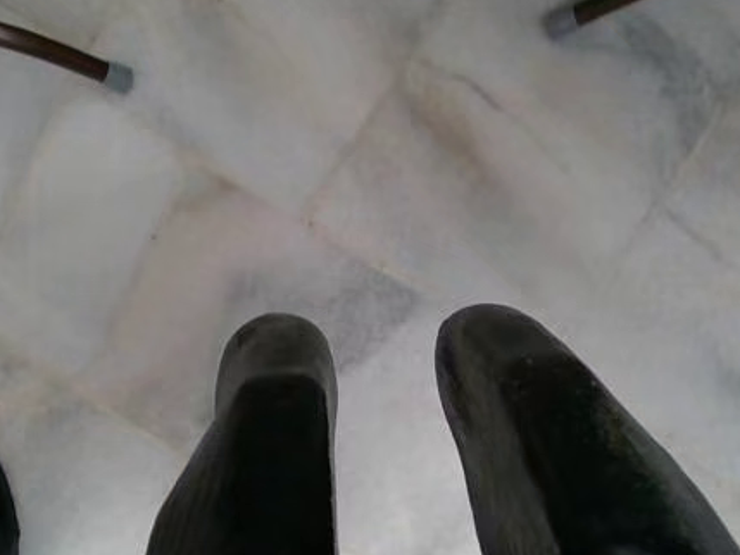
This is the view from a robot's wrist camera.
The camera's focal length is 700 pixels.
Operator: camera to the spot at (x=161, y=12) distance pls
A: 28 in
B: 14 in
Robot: A
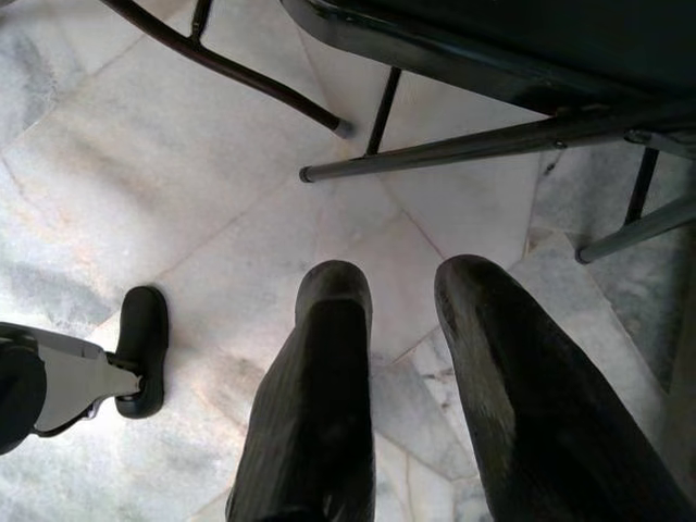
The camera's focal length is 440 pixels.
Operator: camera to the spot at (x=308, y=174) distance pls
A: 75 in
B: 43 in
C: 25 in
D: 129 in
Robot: C
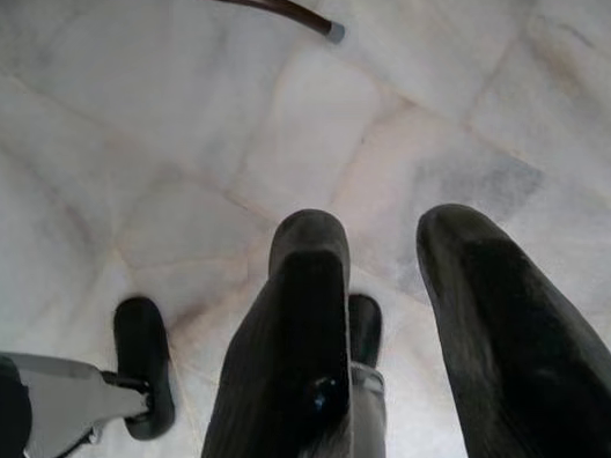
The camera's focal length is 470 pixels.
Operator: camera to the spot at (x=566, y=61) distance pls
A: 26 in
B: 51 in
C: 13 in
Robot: A
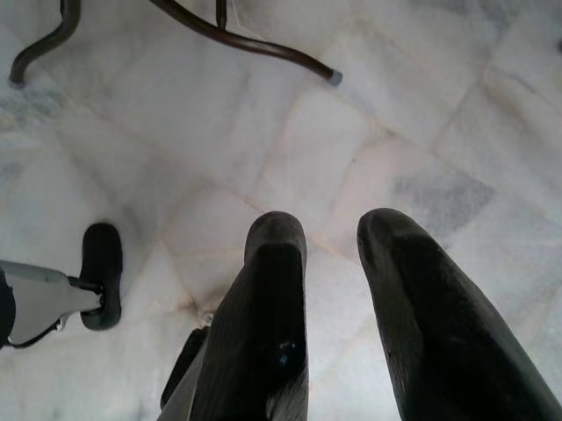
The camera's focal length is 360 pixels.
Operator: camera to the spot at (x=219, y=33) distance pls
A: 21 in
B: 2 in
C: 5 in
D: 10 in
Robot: A
